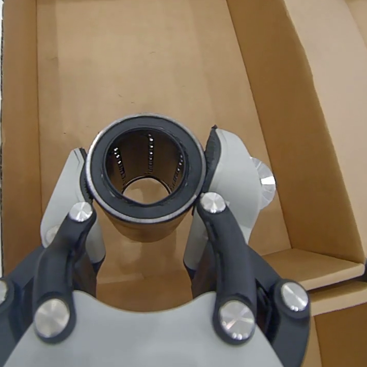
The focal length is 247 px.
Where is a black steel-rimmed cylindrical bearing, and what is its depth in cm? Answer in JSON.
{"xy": [102, 190], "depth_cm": 10.1}
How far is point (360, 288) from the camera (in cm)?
14.1
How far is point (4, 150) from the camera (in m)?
0.141
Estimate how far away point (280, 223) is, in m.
0.211
